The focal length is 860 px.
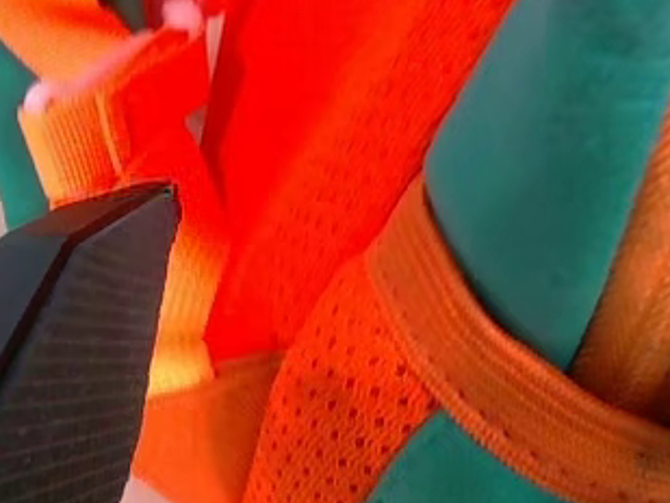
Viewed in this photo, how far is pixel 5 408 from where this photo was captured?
0.212 ft

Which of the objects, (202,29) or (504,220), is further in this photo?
(202,29)

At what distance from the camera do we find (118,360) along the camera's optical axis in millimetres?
86

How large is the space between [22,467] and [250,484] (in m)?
0.060

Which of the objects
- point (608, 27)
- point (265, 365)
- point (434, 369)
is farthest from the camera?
point (265, 365)

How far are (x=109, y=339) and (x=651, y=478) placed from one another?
55 mm

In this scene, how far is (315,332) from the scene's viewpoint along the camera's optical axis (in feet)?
0.342

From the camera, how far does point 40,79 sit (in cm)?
16.0

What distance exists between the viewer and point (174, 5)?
173mm

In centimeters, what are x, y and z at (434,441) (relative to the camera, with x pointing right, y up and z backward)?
(1.1, -2.0, -9.1)

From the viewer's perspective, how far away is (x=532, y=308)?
3.12 inches

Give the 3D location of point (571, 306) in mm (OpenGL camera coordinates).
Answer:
(22, -5, -78)

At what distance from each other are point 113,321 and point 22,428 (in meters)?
0.018

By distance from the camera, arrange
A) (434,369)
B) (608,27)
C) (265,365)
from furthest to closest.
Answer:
(265,365)
(434,369)
(608,27)

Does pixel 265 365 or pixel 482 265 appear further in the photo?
pixel 265 365

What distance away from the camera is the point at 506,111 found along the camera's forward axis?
0.073 meters

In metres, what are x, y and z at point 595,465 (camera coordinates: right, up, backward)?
(0.026, -0.021, -0.085)

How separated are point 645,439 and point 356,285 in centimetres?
3.4

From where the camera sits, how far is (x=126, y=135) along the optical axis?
16.0cm

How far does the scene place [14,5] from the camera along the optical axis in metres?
0.156

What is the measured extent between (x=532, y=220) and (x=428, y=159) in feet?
0.056

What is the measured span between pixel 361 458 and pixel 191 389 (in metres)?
0.047

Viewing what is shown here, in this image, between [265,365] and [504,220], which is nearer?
[504,220]
